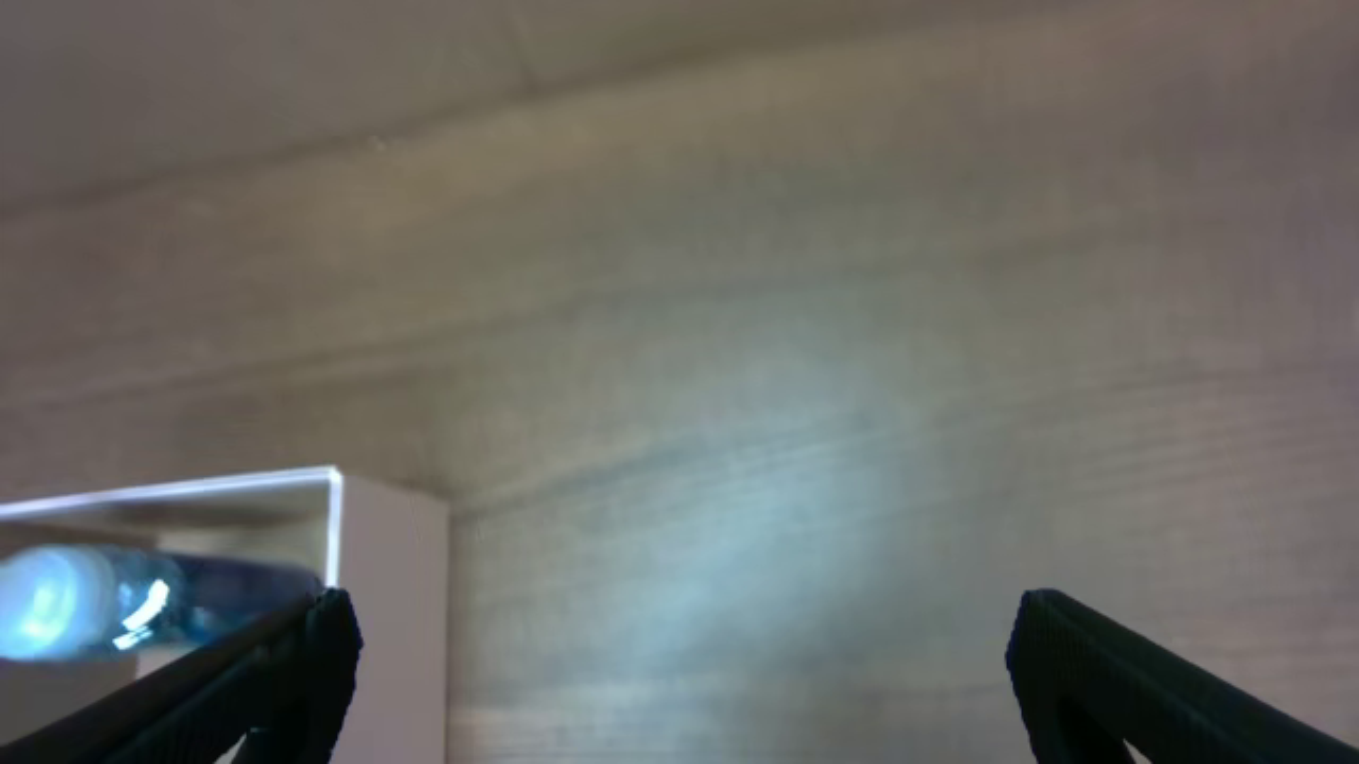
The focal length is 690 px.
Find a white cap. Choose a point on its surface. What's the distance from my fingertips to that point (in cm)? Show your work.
Where the fingertips would meet: at (671, 631), depth ≈ 9.5 cm
White cap: at (58, 586), depth ≈ 26.3 cm
Ahead = object depth − fingertip depth = 26.3 − 9.5 = 16.8 cm
Right of the fingertips ≈ -23.7 cm
Down from the fingertips ≈ 4.5 cm
Total distance = √(ahead² + right² + down²) = √(16.8² + (-23.7)² + 4.5²) = 29.4 cm
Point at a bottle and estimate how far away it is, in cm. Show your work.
Pixel: (100, 601)
Edges: (161, 552), (161, 644)
Size in pixels = 644 − 552 = 92 px
Actual size ≈ 3.8 cm
Depth = focal length × actual size / size in pixels = 690 × 3.8 / 92 = 28.5 cm
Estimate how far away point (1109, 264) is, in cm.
37.5
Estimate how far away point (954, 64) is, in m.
0.430
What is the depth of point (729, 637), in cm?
34.3
